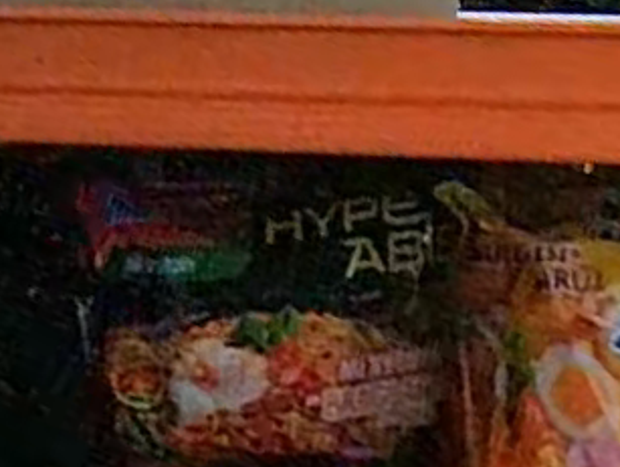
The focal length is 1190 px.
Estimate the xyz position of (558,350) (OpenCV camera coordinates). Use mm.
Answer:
(70, 33, 341)

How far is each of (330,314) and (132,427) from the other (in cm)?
7.9

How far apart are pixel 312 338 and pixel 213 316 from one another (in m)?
0.034

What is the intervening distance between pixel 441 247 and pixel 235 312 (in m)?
0.072

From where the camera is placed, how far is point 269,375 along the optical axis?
1.321ft

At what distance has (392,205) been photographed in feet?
1.330

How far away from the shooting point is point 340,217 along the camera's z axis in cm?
40.6

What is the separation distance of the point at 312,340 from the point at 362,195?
0.052 m

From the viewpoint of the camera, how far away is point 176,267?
15.90 inches

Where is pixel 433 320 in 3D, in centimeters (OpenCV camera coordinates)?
(4.1, 2.9, 40.0)

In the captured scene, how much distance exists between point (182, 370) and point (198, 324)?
0.054ft

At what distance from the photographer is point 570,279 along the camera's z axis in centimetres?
34.6

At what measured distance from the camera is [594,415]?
339mm

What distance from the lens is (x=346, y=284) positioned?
0.405 meters

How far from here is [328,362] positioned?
1.325 feet

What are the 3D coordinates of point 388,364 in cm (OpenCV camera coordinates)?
(2.6, 4.4, 40.4)

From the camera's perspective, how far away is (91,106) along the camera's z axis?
280mm
